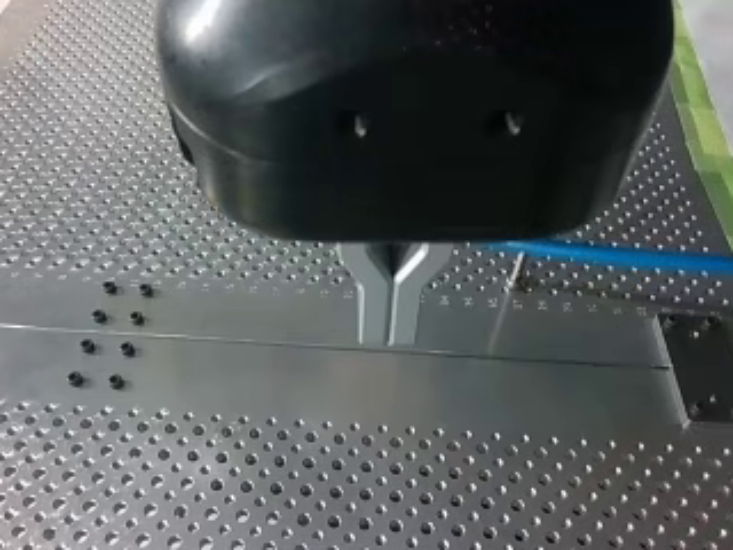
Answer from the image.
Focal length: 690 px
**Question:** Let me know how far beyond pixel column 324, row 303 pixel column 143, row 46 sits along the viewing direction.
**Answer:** Around 9.7 in

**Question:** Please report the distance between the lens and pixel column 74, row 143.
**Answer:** Around 27.3 in

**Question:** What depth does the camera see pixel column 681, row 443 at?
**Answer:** Around 19.7 in

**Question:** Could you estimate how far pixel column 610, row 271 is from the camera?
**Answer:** Around 24.0 in

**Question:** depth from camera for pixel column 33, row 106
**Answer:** Around 28.7 in

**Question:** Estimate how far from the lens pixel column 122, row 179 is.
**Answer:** Around 26.0 in

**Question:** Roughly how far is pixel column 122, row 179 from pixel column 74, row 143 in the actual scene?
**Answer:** Around 3.2 in

